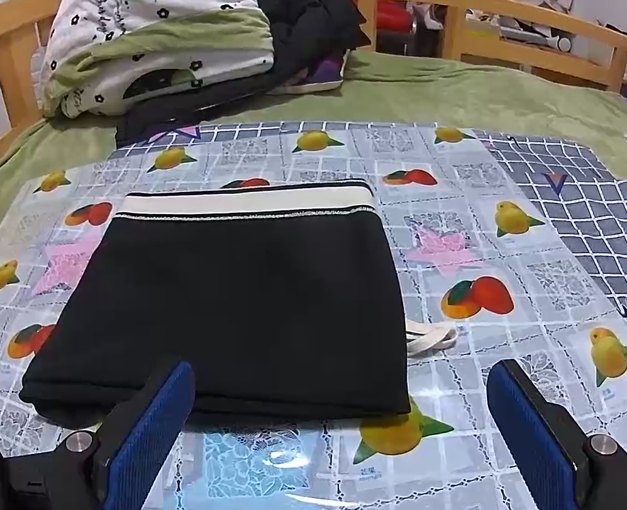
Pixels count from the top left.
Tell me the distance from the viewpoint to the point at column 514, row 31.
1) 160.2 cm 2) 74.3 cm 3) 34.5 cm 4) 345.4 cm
1) 160.2 cm

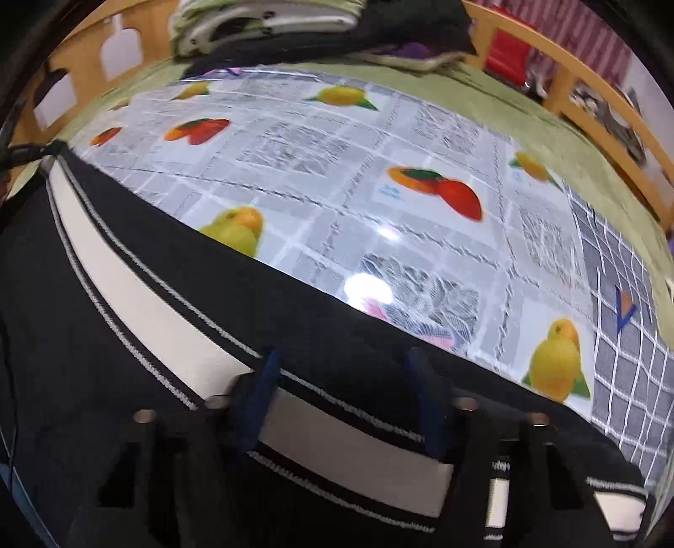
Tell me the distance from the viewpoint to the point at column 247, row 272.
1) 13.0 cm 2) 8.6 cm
1) 13.0 cm

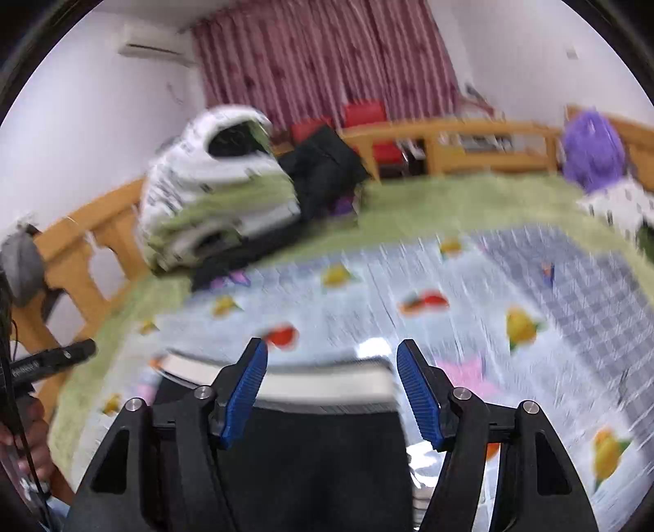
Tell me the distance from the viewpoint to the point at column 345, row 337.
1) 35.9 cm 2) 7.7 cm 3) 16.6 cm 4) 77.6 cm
1) 35.9 cm

